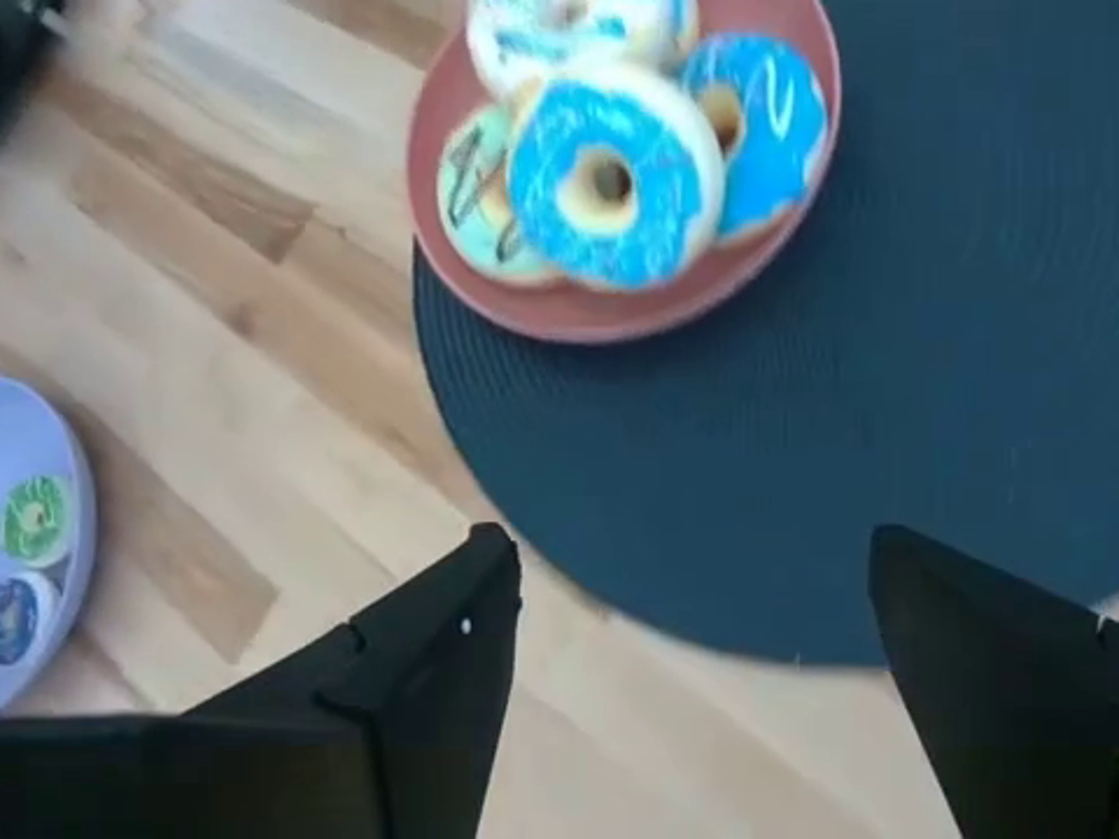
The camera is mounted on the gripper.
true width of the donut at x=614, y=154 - 0.08 m
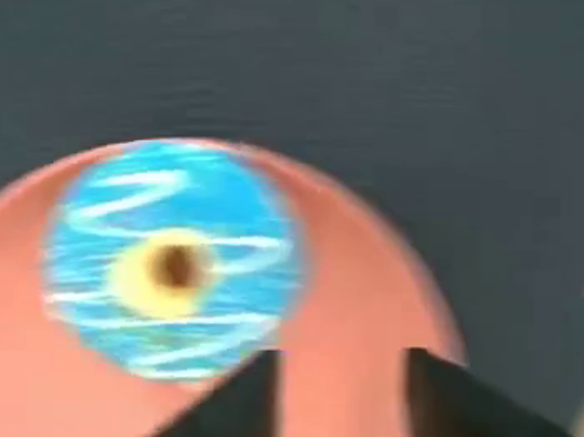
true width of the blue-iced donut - 0.08 m
